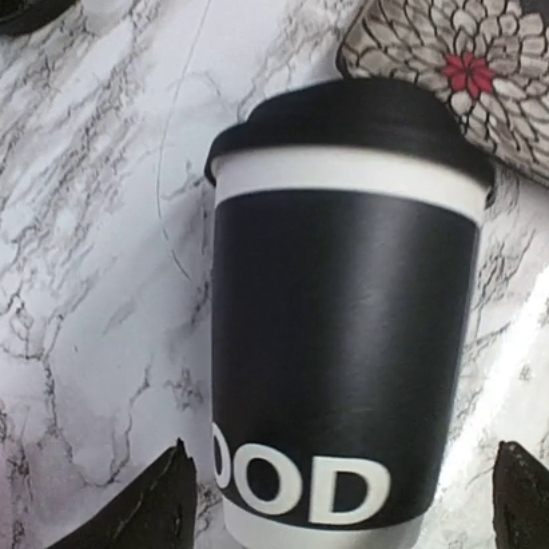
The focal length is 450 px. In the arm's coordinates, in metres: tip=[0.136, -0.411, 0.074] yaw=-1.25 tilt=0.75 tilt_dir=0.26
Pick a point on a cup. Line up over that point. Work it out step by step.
Cup: pixel (353, 187)
Going straight down, the gripper lands at: (343, 471)
Error right in the picture ≈ 0.003 m
Error up in the picture ≈ 0.062 m
Picture right, in the arm's axes = (cos(yaw), sin(yaw)) = (cos(-1.25), sin(-1.25)) = (0.315, -0.949)
Picture up, in the arm's axes = (-sin(yaw), cos(yaw)) = (0.949, 0.315)
Move = error right · picture right + error up · picture up = 0.003 · (0.315, -0.949) + 0.062 · (0.949, 0.315) = (0.060, 0.017) m
Goal = tip + move = (0.136, -0.411) + (0.060, 0.017) = (0.196, -0.394) m
Length of the move = √(0.060² + 0.017²) = 0.062 m
Lined up before the move (within 0.02 m)? 0.062 ≥ 0.02, so no
